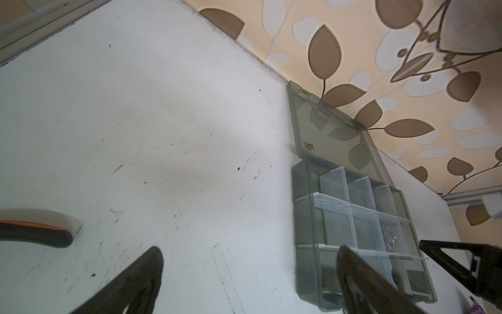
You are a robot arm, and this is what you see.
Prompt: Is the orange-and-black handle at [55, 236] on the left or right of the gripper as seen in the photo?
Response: left

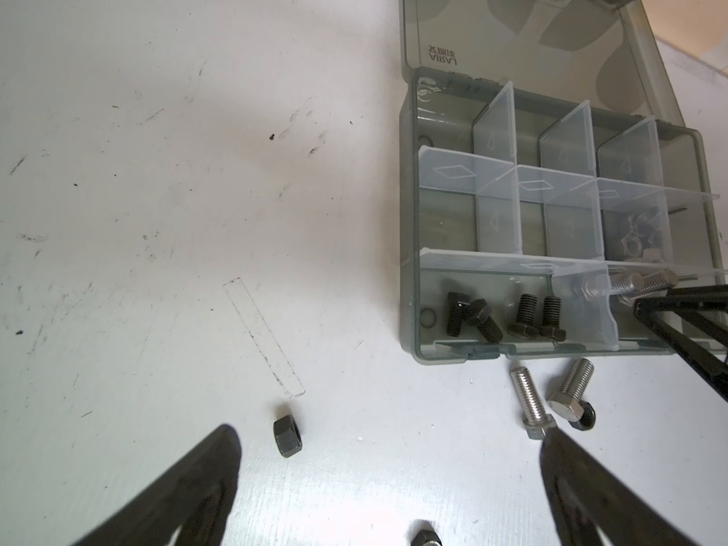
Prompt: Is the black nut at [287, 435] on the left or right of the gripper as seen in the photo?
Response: left

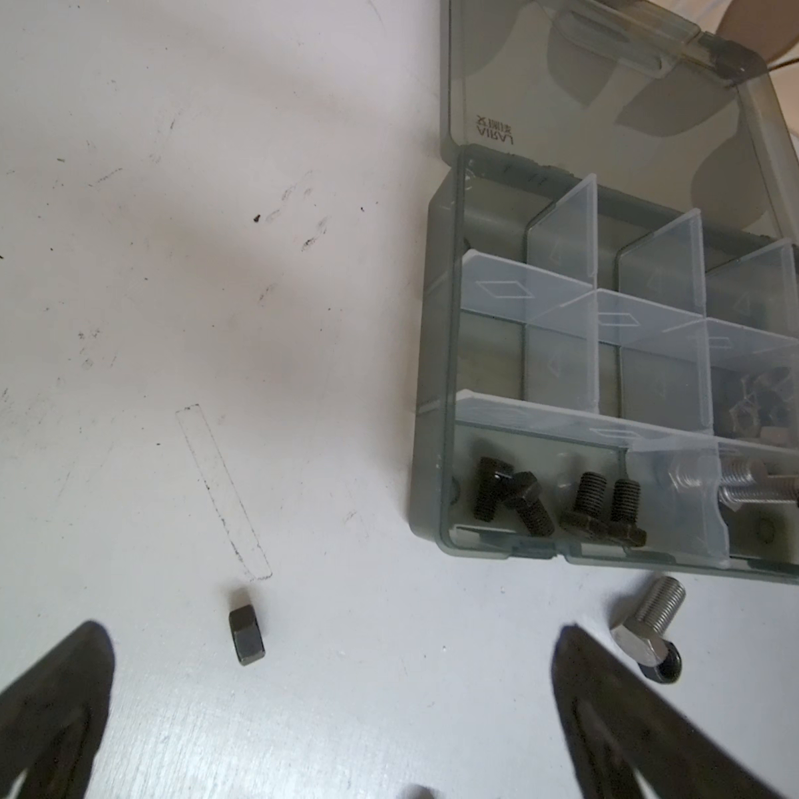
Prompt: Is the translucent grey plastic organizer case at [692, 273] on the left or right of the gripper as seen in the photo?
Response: right

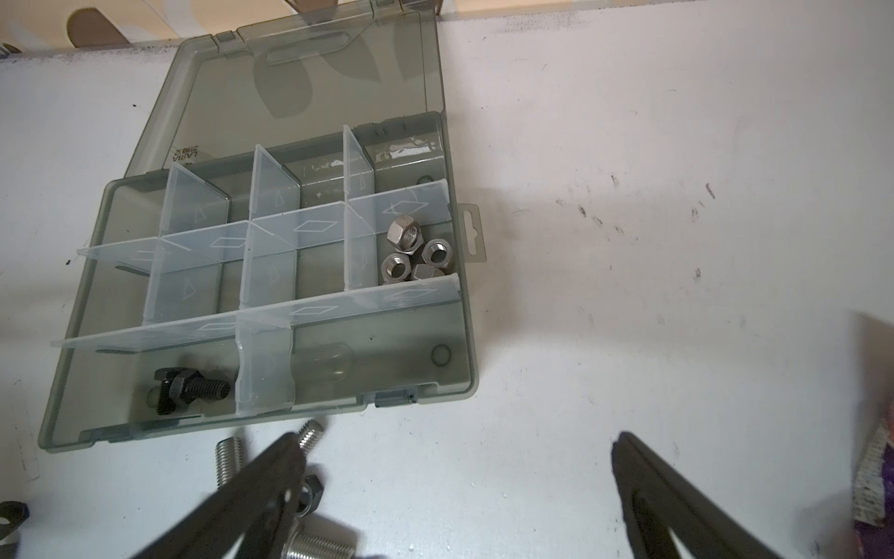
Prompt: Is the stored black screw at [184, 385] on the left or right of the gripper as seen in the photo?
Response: left

